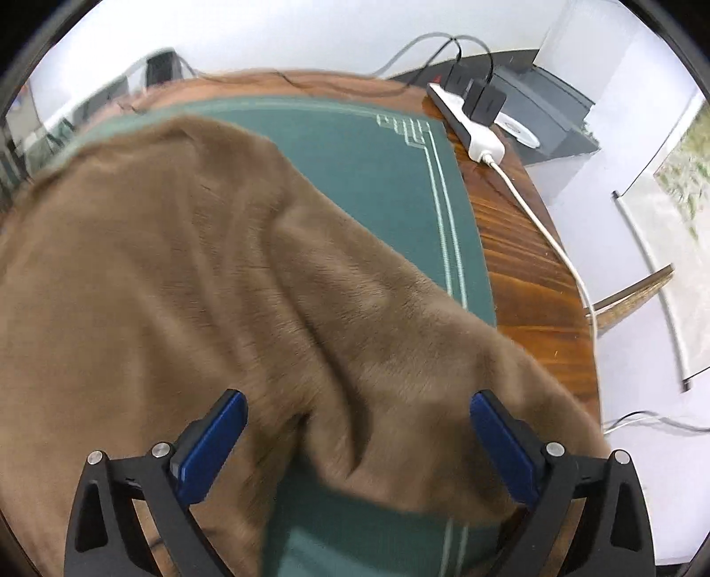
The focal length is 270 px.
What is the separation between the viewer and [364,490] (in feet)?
0.405

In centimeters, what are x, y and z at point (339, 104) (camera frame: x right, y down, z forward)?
(-2.9, -31.0, 32.0)

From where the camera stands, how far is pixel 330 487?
0.129 meters

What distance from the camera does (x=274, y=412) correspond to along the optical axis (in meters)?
0.130

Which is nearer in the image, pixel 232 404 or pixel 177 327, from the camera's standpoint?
pixel 232 404

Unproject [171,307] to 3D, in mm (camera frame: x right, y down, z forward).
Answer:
(-117, -3, 142)

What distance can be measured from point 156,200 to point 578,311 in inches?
16.89

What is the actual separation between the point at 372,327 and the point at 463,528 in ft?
0.482

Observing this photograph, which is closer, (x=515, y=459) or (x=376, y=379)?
(x=515, y=459)

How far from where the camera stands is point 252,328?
145 mm

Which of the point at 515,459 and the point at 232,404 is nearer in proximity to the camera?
the point at 515,459

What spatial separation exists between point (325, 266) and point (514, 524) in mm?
218

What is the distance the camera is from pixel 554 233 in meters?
0.278

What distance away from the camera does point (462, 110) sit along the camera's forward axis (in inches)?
12.34

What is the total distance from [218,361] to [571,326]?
11.99 inches

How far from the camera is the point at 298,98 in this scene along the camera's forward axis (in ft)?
1.046

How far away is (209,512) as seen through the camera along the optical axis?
99 millimetres
